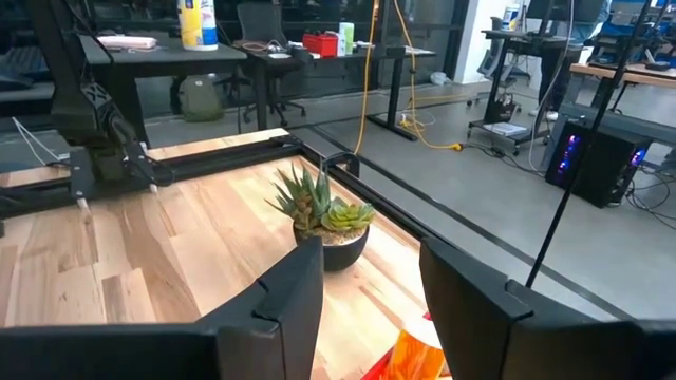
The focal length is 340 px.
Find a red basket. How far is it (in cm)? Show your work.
Pixel: (320, 43)
Endpoints: (303, 45), (337, 46)
Span in pixels = √((337 - 303)² + (46 - 45)²) = 34 px
Actual span ≈ 24.5 cm
Distance = focal length · actual span / span in pixels = 340 · 24.5 / 34 = 245.0 cm
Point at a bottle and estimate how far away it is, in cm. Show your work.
Pixel: (198, 27)
Endpoints: (181, 25), (216, 25)
Span in pixels = 216 - 181 = 35 px
Actual span ≈ 10.3 cm
Distance = focal length · actual span / span in pixels = 340 · 10.3 / 35 = 100.1 cm
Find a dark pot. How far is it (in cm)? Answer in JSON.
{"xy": [341, 254], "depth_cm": 43.0}
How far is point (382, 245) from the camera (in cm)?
51.7
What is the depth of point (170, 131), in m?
3.066
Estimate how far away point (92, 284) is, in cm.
41.6
